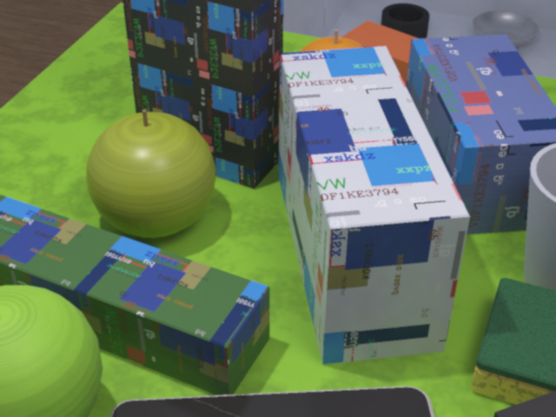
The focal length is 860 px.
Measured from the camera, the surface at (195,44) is 20.4 in away.
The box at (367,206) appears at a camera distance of 15.8 in.
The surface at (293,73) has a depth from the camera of 19.5 in.
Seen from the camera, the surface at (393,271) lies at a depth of 16.3 in.
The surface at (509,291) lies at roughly 18.1 in from the camera.
